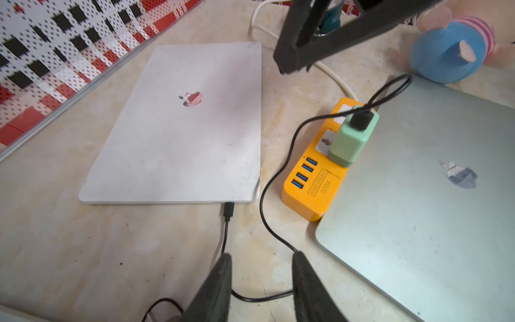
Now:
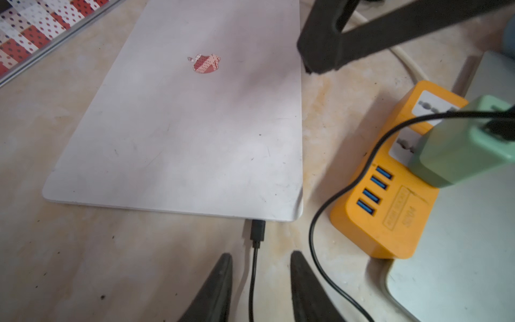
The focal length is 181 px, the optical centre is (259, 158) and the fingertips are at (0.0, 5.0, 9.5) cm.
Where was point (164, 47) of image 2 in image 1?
[163, 90]
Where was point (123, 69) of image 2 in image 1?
[132, 108]
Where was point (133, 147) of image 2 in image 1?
[141, 161]
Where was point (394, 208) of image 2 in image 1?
[316, 183]
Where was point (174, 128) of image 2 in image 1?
[170, 146]
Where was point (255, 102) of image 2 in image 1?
[227, 123]
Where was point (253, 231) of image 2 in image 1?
[225, 210]
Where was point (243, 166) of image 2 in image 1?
[218, 167]
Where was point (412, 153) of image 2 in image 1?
[328, 146]
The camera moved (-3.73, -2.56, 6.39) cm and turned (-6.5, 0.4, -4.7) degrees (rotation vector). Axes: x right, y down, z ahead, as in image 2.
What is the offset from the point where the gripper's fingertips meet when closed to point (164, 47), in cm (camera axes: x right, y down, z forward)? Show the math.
Match in image 1: (163, 90)
Lens distortion: small, but non-square pixels can throw off triangulation
Depth by eye ≈ 21.6 cm
Right of the camera ≈ -11.3 cm
Down from the camera ≈ -12.5 cm
Offset = (right, down, depth) − fingertips = (-11.3, -12.5, 21.6) − (0.0, 5.0, 9.5) = (-11.3, -17.5, 12.1) cm
Between the fingers? no
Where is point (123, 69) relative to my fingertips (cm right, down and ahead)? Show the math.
Match in image 1: (132, 108)
Lens distortion: small
With the camera's turn undone = (132, 108) rotated by (6.5, -0.4, 4.7) degrees = (130, 74)
Shift in x = 130 − 123 = 7 px, too small to triangulate
Depth by eye ≈ 20.1 cm
Right of the camera ≈ -15.2 cm
Down from the camera ≈ -9.3 cm
Offset = (right, down, depth) − fingertips = (-15.2, -9.3, 20.1) − (0.0, 5.0, 9.5) = (-15.2, -14.3, 10.6) cm
Between the fingers? no
